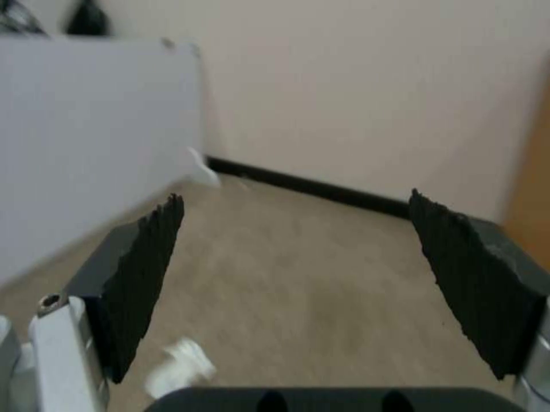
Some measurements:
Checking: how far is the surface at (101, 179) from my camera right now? Roughly 83.5 centimeters.
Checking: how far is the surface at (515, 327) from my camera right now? Roughly 7.7 centimeters.
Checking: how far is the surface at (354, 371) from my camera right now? Roughly 53.9 centimeters.
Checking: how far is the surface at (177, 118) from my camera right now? Roughly 109.4 centimeters.
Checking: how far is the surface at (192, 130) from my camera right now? Roughly 118.2 centimeters.
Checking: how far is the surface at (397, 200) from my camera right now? Roughly 100.5 centimeters.
